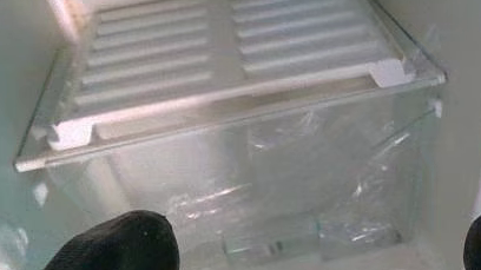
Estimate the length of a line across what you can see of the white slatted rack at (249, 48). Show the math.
Actual size ≈ 28.8 cm
Endpoints: (67, 83), (377, 24)
Size in the image = √((377 - 67)² + (83 - 24)²) = 316 px
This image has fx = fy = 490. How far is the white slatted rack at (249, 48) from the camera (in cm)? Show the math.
Depth = focal length · actual size / size in the image = 490 · 28.8 / 316 = 44.7 cm
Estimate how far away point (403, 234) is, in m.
0.566
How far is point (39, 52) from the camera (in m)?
0.480
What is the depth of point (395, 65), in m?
0.400
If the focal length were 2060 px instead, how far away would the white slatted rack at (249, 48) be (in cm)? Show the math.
Depth = focal length · actual size / size in the image = 2060 · 28.8 / 316 = 187.7 cm
